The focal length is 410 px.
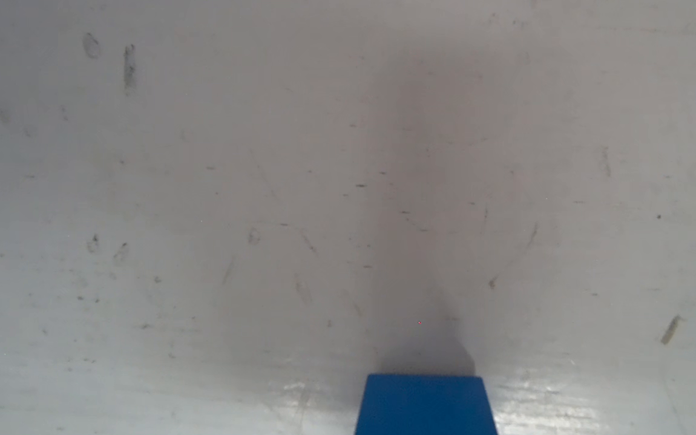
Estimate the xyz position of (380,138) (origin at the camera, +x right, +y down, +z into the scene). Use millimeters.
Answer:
(9, -19, 106)

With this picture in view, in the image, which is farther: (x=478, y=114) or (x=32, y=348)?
(x=32, y=348)

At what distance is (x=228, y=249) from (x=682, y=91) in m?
0.12

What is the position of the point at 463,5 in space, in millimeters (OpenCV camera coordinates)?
(29, -49, 98)

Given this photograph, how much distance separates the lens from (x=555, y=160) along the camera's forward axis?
0.319ft

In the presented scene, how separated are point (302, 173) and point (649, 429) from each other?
0.385 ft

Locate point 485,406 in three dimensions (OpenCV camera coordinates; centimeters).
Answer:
(3.3, 4.3, 9.3)

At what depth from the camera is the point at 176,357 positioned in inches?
4.89

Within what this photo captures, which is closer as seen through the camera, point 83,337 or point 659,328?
point 659,328

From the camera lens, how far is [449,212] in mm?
105

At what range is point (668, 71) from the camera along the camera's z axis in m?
0.09

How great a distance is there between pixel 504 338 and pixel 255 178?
78 millimetres

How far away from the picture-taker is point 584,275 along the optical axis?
0.10 meters

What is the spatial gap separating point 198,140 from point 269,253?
0.03 metres

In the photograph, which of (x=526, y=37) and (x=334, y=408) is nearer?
(x=526, y=37)

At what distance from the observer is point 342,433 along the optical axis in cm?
11.9

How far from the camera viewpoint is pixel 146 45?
4.51 inches

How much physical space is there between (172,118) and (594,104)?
0.11 metres

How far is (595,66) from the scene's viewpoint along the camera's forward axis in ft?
0.30

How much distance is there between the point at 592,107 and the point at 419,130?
0.04 m

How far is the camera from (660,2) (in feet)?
0.29
